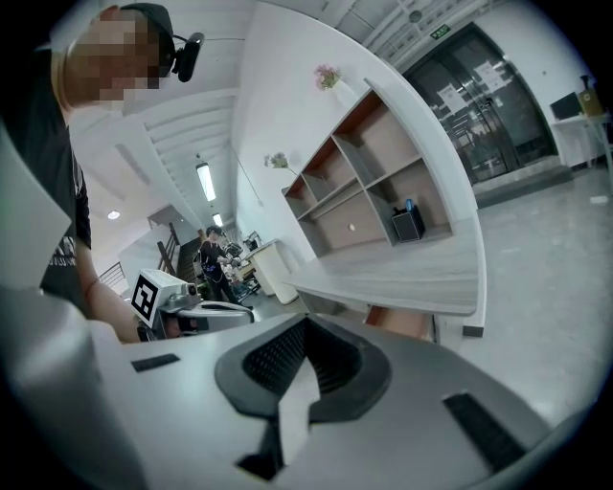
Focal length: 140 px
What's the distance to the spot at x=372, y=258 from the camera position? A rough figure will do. roughly 54 centimeters
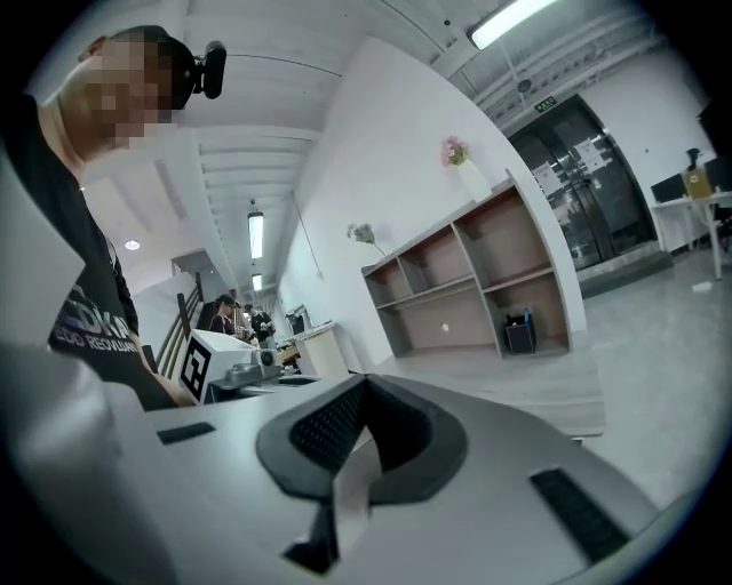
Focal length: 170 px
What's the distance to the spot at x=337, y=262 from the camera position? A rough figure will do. roughly 151 centimeters
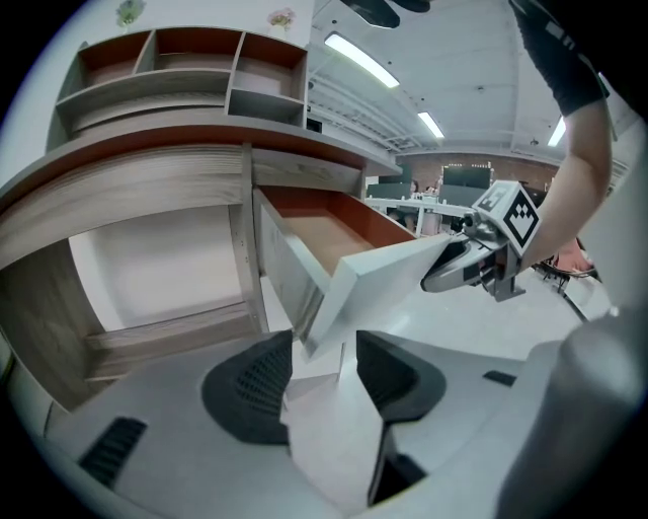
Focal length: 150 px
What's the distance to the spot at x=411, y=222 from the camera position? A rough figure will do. roughly 221 centimeters
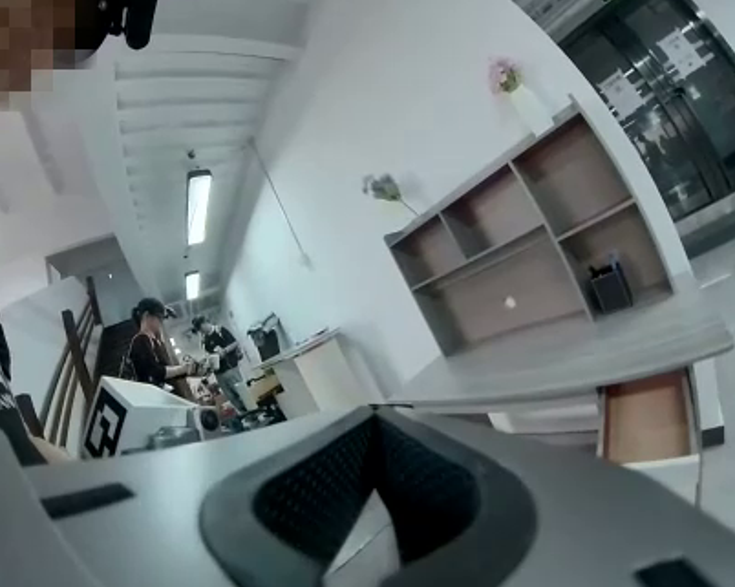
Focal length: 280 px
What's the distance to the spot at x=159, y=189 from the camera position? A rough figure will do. roughly 202 centimeters
